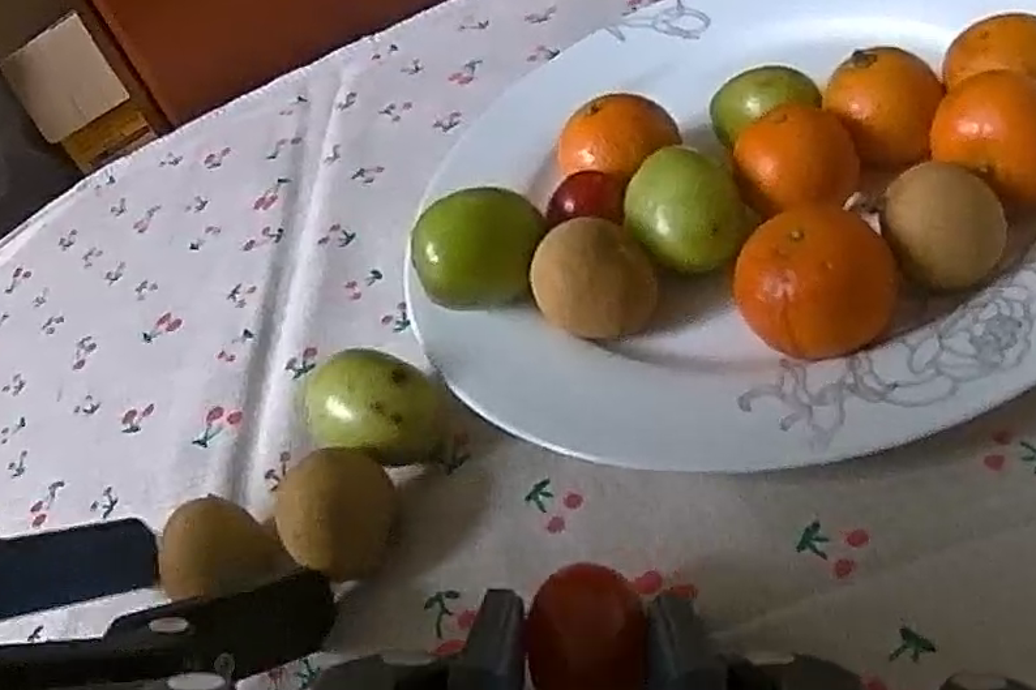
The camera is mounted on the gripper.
Operator: Which is nearer to bumping into the bottom border of the picture: the small red fruit at (x=587, y=642) or the green fruit at (x=372, y=405)?
Robot: the small red fruit
Operator: Reading the image from left to right, which do you come to first, the small red fruit at (x=587, y=642) or the green fruit at (x=372, y=405)?
Robot: the green fruit
Operator: Suppose the camera faces due south. Is the small red fruit at (x=587, y=642) on the east or west side of the green fruit at (x=372, y=405)?
Robot: west
Operator: When a scanner sweeps this picture from top to bottom, does it reach the small red fruit at (x=587, y=642) later than the green fruit at (x=372, y=405)?
Robot: yes
Operator: Assuming identical actual sizes, which would cover fewer pixels: the small red fruit at (x=587, y=642) or the green fruit at (x=372, y=405)?
Robot: the green fruit
